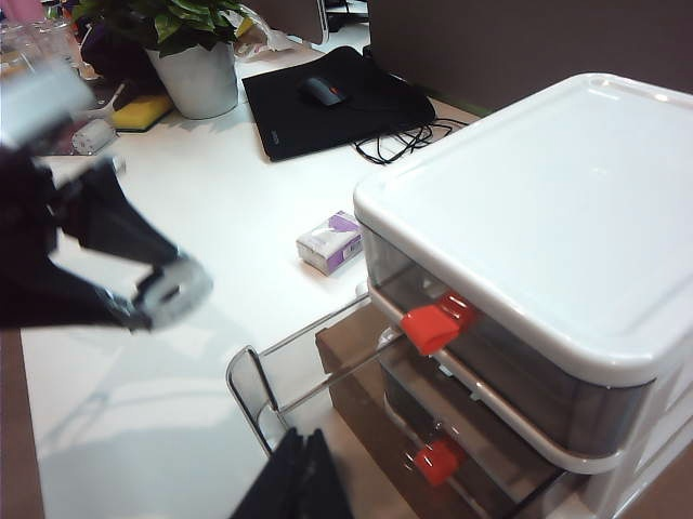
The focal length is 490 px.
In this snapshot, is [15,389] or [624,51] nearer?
[15,389]

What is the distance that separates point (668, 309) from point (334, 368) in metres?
0.244

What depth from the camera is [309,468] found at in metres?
0.088

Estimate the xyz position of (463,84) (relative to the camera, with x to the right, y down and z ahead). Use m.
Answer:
(0.173, -0.270, 0.769)

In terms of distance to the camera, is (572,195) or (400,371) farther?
(400,371)

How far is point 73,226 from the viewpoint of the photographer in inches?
11.62

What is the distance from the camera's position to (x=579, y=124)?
0.231 meters

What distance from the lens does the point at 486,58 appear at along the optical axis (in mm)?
703

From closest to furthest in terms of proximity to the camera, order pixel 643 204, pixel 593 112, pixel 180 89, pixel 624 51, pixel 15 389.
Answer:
pixel 643 204, pixel 593 112, pixel 15 389, pixel 624 51, pixel 180 89

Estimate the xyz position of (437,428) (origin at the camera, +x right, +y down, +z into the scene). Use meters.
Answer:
(0.043, 0.086, 0.249)

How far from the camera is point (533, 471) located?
211 mm

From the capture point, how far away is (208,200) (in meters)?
0.704

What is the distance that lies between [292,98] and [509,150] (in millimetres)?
733

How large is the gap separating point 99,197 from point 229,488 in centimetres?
23.4

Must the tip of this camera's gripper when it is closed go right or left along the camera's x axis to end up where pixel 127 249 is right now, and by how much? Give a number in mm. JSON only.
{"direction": "left", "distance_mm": 125}

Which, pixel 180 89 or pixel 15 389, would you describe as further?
pixel 180 89

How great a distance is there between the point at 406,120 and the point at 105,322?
614 mm

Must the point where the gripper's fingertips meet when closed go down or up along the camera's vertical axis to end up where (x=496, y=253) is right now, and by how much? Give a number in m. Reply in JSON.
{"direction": "up", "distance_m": 0.039}

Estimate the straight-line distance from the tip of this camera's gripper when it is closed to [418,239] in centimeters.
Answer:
10.2

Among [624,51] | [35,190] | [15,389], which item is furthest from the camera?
[624,51]

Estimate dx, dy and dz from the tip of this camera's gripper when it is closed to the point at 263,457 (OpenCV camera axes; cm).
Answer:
(-6.1, 12.1, 29.5)

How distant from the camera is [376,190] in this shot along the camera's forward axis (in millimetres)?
206

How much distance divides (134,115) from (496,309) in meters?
0.943

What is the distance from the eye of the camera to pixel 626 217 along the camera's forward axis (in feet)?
0.580

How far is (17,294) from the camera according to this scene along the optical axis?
0.250m

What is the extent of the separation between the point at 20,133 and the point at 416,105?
0.669m

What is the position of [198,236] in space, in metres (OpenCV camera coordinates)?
(-0.200, -0.028, 0.640)
